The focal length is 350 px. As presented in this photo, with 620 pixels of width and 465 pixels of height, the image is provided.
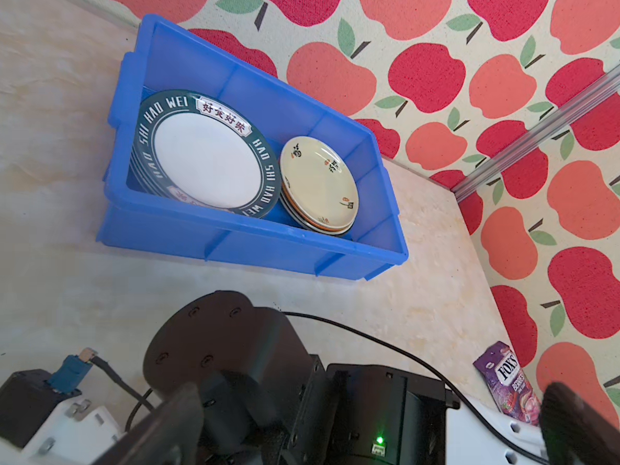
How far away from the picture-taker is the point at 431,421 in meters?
0.209

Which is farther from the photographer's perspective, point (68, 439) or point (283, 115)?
point (283, 115)

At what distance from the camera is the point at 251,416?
0.192 meters

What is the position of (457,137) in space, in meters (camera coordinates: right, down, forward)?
(0.375, -0.227, 0.825)

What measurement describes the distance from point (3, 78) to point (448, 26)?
626mm

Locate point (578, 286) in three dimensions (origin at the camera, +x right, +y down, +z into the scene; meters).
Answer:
(0.597, 0.114, 0.698)

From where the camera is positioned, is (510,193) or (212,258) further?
(510,193)

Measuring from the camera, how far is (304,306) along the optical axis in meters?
0.478

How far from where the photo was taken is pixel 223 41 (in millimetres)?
587

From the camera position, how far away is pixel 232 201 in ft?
1.464

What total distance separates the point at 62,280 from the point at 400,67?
0.599 m

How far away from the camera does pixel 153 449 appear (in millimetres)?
85

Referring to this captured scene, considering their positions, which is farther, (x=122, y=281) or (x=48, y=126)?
(x=48, y=126)

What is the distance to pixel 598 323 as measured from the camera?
25.94 inches

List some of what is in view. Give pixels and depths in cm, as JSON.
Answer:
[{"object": "purple candy packet", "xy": [509, 386], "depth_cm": 61.5}, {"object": "plastic bin", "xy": [247, 245], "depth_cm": 40.2}]

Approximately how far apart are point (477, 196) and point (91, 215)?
90.0cm

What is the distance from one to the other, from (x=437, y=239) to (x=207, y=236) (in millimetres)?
544

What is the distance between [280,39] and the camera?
59.2 cm
